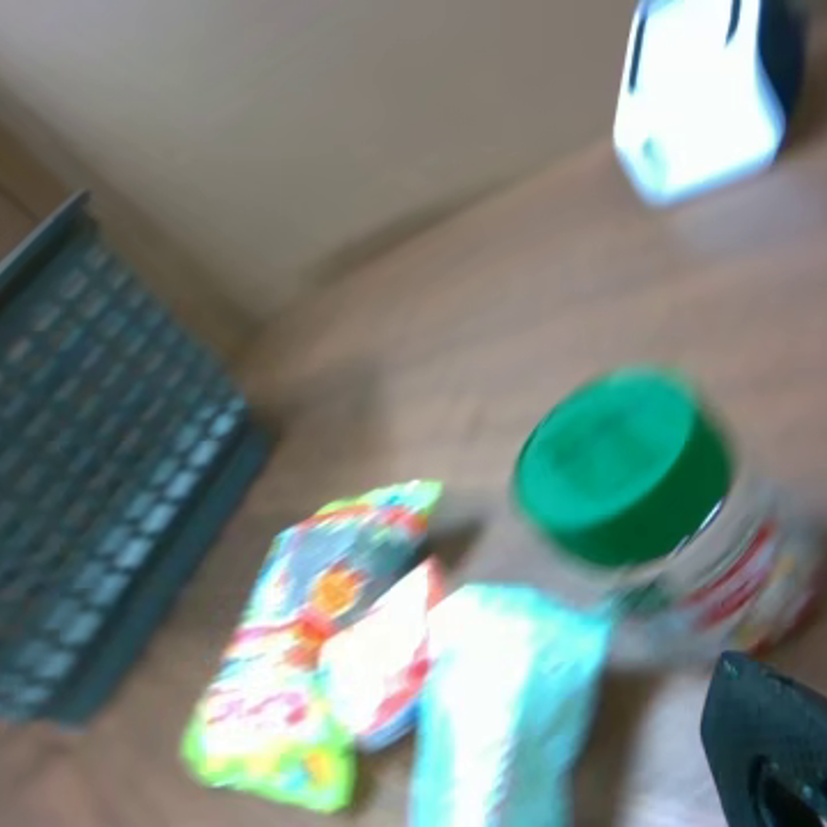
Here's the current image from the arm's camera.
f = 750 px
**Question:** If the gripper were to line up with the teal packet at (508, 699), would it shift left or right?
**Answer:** Right.

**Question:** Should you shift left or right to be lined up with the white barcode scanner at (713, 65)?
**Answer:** Right.

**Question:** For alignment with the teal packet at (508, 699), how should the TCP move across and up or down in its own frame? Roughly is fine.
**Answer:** Right: 5 centimeters and down: 12 centimeters.

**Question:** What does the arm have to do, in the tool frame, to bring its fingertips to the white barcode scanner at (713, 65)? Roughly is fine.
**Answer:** Right: 20 centimeters, up: 8 centimeters and forward: 39 centimeters.

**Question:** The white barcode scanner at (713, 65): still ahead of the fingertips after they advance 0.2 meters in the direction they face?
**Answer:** Yes.

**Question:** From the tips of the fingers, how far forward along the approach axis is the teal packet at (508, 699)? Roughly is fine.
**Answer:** 12 centimeters.

